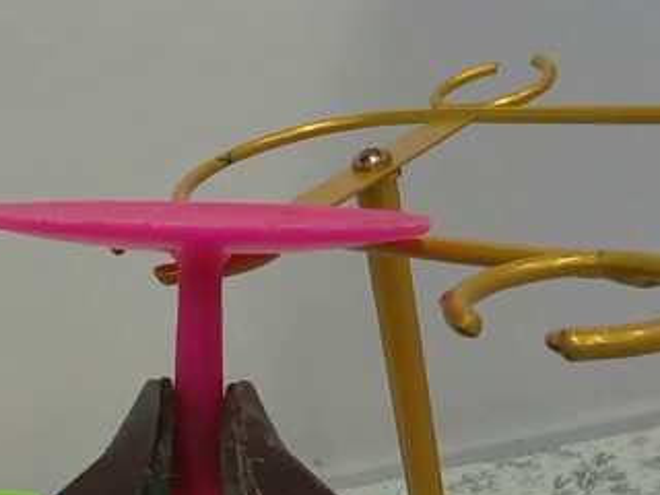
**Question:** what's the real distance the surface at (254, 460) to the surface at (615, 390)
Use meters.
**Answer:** ~0.637 m.

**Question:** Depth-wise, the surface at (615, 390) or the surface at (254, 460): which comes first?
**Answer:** The surface at (254, 460).

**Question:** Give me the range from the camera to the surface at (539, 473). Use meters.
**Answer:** ~0.614 m.

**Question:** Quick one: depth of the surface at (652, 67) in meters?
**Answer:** ~0.604 m.

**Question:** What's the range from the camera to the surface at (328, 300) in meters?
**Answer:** ~0.616 m.

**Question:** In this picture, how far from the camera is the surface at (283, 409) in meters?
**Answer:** ~0.639 m.

